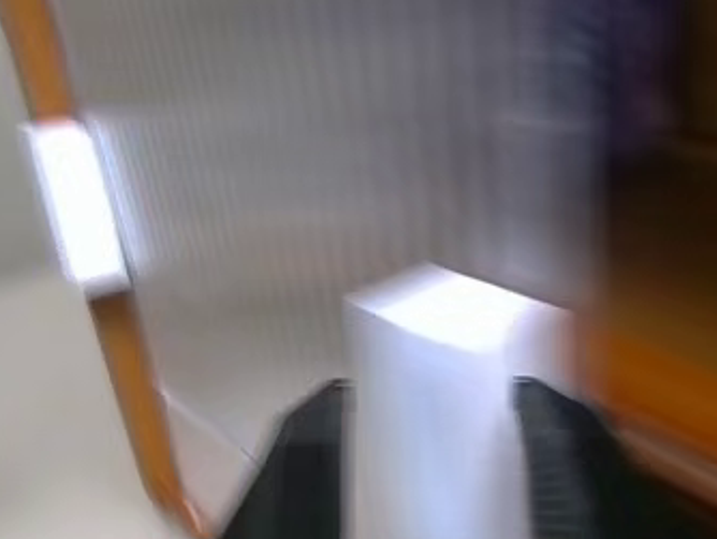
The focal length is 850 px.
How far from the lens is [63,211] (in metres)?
0.312

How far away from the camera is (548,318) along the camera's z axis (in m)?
0.120

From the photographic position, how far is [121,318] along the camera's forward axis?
339 millimetres

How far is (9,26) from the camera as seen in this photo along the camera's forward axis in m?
0.304

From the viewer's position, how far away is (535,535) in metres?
0.087

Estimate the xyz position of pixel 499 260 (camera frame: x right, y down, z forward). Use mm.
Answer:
(22, -1, 133)

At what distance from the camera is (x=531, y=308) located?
4.77 inches

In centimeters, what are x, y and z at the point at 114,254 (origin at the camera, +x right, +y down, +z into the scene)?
(-9.1, -0.5, 31.9)

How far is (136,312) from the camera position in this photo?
332 mm

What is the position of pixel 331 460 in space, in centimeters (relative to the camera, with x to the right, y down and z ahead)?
(-0.3, 2.1, 9.3)

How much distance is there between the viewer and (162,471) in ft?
1.209

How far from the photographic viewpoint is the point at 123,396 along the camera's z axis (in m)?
0.360
